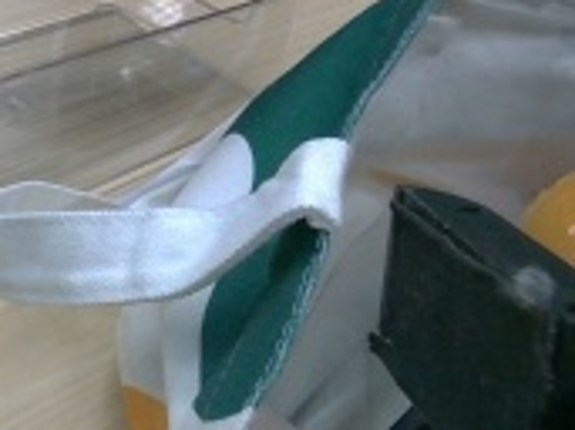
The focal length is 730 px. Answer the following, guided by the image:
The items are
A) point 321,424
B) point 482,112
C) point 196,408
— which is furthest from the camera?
point 482,112

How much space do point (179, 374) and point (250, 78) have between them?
0.301m

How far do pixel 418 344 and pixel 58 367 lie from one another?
0.190 metres

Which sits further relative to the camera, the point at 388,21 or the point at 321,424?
the point at 321,424

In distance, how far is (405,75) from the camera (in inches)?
11.65

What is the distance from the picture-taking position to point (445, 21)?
28.3 cm

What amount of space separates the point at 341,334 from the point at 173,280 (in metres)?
0.159

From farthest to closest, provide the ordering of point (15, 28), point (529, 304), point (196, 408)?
point (15, 28) > point (196, 408) > point (529, 304)

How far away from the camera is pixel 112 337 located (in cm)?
27.6

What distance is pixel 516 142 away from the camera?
0.331 m

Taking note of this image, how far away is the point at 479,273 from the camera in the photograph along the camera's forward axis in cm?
8.9

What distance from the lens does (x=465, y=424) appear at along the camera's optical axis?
0.093m

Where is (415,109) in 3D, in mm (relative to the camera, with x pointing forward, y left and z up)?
(308, -49, 42)

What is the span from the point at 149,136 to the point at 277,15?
0.100m

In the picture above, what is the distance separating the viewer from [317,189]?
13.8 centimetres

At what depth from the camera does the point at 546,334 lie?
7.9cm

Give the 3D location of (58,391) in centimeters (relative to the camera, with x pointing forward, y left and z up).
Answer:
(25.2, 8.1, -6.3)

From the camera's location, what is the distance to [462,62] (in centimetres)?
29.9

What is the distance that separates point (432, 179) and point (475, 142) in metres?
0.023

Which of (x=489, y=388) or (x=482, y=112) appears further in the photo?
(x=482, y=112)

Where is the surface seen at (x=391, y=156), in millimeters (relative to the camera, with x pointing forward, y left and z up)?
(325, -42, 25)
